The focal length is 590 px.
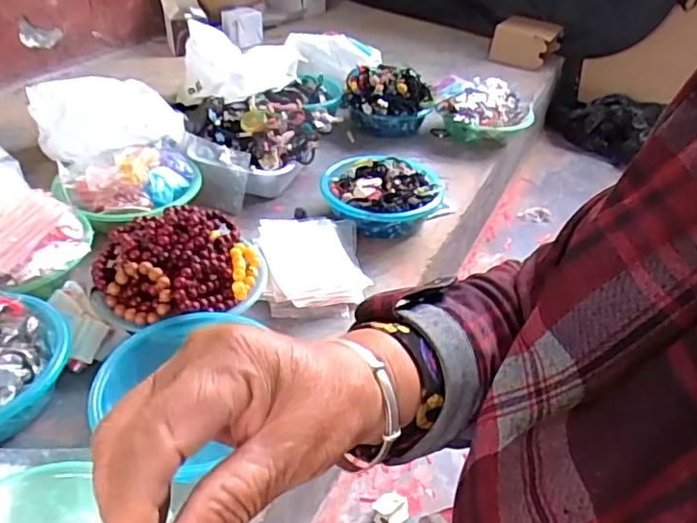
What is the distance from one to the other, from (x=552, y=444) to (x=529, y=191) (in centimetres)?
152.2

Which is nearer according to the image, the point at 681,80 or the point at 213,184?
the point at 213,184

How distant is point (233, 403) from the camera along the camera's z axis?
20.1 cm

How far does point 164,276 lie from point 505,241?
0.944 metres

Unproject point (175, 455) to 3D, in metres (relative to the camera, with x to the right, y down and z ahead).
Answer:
(-0.054, 0.060, 0.186)

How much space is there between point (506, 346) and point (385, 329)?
7.8cm

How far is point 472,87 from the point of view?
1.413m

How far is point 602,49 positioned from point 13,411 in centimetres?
200.8

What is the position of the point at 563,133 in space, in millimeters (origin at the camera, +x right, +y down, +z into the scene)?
(757, -452, 2018)

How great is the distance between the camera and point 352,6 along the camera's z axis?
2.338 m

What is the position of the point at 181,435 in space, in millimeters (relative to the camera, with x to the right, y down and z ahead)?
(-52, 55, 187)

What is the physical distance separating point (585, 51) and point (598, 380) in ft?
6.682

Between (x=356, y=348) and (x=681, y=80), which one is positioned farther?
(x=681, y=80)

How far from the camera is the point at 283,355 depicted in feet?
0.719

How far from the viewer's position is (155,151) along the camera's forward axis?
1.086 m

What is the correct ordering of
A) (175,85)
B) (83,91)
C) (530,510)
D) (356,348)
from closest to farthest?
1. (530,510)
2. (356,348)
3. (83,91)
4. (175,85)

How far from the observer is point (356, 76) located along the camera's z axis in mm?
1363

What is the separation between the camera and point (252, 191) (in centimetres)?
113.7

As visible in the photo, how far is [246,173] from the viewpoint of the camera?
1.110 meters

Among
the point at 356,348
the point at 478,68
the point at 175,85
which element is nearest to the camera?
the point at 356,348

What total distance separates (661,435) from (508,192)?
1495mm

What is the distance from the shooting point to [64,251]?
2.900 ft

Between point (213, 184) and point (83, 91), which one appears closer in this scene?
point (213, 184)
